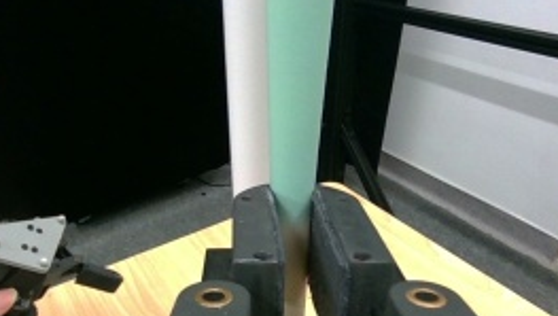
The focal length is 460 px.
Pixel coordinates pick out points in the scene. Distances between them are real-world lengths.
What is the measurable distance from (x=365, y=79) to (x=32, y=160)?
1055 mm

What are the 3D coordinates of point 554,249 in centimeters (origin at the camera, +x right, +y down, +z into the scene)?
(87.1, 29.1, 148.5)

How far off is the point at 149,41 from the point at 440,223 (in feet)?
3.789

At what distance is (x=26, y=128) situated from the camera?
1237mm

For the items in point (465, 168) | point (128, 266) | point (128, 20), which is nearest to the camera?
point (128, 266)

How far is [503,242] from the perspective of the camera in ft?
5.141

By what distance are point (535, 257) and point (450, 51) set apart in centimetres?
72.1

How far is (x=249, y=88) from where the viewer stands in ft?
0.460

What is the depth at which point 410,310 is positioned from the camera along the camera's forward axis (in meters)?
0.065

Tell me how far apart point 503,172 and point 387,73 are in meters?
0.505

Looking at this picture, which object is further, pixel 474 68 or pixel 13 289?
pixel 474 68

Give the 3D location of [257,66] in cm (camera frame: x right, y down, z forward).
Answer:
(-0.6, -2.7, 13.8)

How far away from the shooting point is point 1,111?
3.878ft

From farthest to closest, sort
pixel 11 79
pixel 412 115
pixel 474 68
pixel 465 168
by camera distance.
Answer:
pixel 412 115, pixel 465 168, pixel 474 68, pixel 11 79

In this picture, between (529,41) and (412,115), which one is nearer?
(529,41)

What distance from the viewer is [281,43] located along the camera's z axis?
8.3 centimetres

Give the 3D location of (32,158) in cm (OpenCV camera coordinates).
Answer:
(-70.7, -0.1, 128.1)

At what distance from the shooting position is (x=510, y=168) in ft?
5.029

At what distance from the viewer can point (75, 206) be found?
1421 mm

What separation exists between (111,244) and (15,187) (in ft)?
1.177

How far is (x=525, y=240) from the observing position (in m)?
1.552

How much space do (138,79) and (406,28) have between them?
0.952 m
